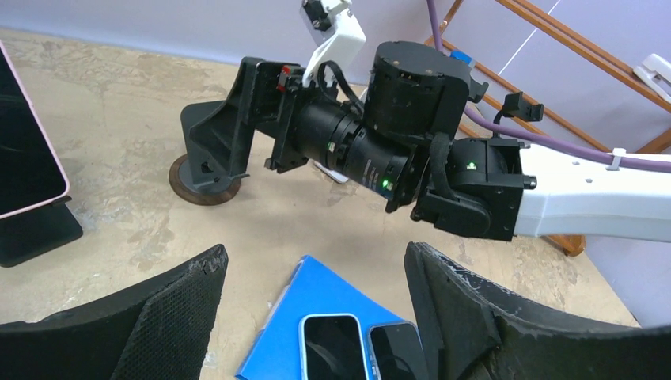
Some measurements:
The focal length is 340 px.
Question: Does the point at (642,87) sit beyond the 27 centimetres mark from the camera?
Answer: Yes

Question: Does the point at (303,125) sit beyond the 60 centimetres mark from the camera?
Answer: No

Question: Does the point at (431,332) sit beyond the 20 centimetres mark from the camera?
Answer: No

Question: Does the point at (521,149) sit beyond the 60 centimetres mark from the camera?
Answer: No

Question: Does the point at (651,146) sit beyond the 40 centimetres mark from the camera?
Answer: Yes

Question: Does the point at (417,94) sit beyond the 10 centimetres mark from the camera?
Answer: Yes

